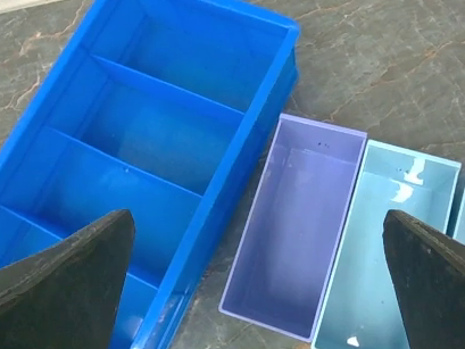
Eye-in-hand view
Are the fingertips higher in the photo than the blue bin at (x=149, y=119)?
No.
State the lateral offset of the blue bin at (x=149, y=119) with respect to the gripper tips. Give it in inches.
My estimate is 4.6 in to the left.
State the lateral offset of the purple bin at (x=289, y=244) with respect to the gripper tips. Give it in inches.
My estimate is 1.1 in to the right.
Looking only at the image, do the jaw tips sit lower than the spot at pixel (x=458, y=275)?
No.
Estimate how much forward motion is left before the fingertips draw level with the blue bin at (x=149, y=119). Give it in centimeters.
25.5 cm ahead.
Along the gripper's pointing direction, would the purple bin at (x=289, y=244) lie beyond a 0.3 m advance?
No
